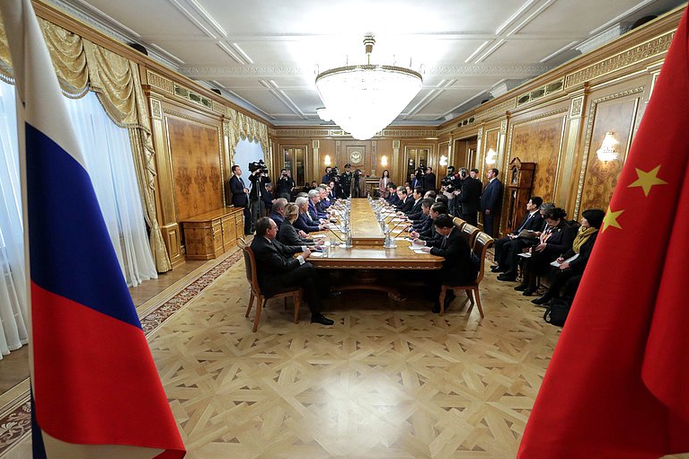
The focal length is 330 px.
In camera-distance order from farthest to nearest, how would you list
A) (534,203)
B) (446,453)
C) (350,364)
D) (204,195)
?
(204,195) > (534,203) > (350,364) > (446,453)

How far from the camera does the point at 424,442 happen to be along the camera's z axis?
2073 millimetres

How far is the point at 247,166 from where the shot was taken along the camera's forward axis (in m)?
10.4

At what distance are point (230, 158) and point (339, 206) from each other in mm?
2952

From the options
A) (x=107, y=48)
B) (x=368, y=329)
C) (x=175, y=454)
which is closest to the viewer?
(x=175, y=454)

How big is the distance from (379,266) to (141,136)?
405cm

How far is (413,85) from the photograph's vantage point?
12.8 feet

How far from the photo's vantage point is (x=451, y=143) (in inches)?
450

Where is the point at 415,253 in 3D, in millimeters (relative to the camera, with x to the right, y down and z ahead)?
(851, 294, 3852)

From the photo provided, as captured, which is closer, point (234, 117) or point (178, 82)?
point (178, 82)

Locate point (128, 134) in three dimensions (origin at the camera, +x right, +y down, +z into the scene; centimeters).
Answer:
(-306, -135, 480)

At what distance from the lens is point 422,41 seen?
4.56 m

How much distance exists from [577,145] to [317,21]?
419 centimetres

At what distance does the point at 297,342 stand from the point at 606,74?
5.28 m

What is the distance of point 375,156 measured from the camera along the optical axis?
1384cm

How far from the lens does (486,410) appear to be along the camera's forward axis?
2345 mm

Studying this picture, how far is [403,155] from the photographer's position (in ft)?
44.6

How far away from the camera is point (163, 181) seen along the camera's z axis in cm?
539

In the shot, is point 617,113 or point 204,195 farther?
point 204,195

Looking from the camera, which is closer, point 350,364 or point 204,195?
point 350,364

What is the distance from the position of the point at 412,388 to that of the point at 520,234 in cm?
346

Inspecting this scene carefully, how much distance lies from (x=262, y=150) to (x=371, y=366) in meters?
10.3

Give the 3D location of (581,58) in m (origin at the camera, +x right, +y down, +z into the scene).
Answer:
(3.43, -2.46, 4.67)
